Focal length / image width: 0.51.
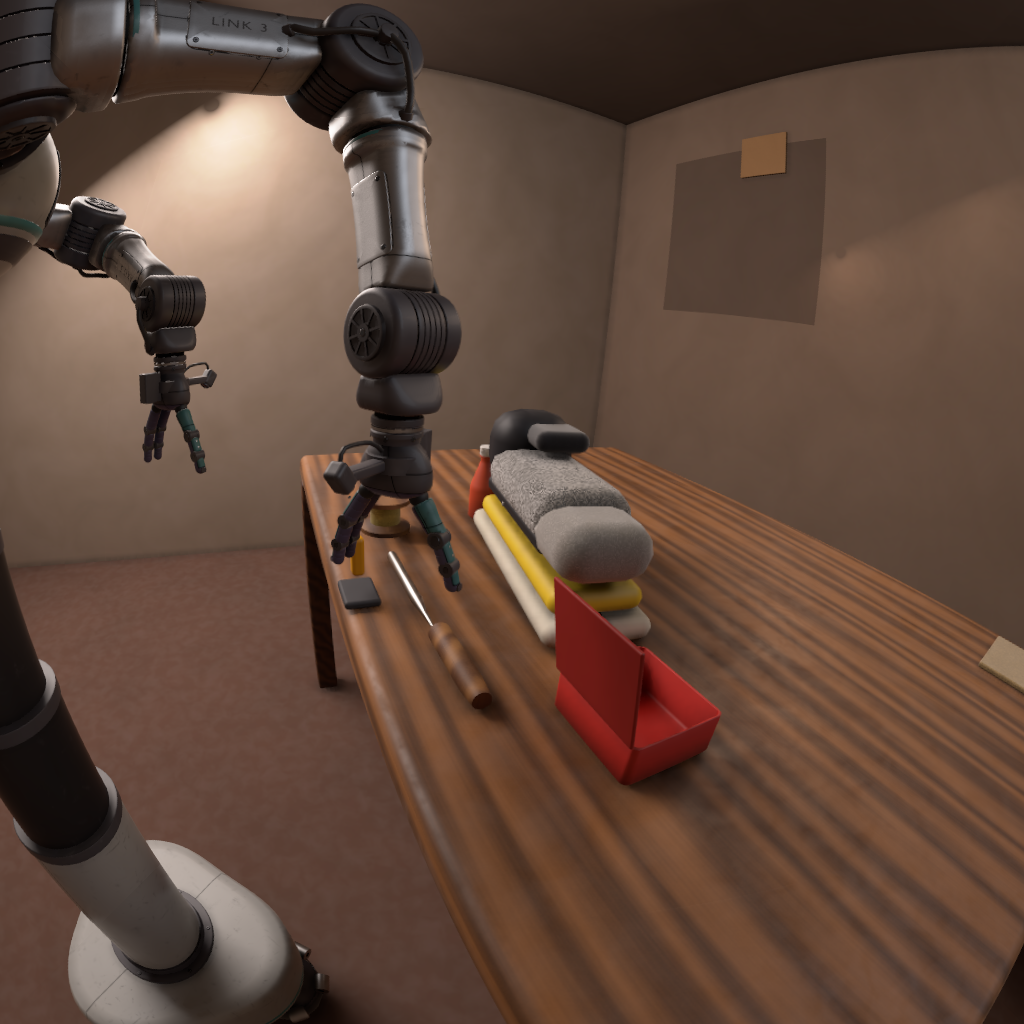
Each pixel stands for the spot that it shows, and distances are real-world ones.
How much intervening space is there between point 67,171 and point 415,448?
257.8cm

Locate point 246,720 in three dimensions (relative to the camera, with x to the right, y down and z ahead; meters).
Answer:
(-0.787, 0.618, 1.315)

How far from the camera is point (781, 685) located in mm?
555

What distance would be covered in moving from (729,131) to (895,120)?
33.54 inches

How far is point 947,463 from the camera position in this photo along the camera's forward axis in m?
1.237

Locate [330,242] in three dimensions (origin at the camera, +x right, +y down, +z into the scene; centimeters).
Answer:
(-82.0, -121.7, 203.1)

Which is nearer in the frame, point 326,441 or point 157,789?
point 157,789

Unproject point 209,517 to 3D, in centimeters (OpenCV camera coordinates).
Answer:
(-145.9, 2.7, 221.3)

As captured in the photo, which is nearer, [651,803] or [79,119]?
[651,803]

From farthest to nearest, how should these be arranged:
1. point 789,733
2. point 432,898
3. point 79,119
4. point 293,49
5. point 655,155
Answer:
point 655,155 > point 79,119 > point 432,898 > point 789,733 > point 293,49

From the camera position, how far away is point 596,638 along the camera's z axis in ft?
1.313

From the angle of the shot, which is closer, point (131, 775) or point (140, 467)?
point (131, 775)

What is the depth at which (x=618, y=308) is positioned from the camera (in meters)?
2.702

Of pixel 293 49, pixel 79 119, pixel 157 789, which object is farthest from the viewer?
pixel 79 119

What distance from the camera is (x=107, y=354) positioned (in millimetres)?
1739

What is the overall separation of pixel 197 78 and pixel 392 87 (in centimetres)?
13.4

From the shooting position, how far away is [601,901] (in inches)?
11.68

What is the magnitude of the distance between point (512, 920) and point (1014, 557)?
1689 millimetres

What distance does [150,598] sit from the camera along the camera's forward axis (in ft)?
5.932

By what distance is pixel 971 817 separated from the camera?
0.315 metres

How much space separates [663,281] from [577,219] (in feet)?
1.978

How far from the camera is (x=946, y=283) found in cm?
113.3

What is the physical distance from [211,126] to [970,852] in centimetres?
297.8
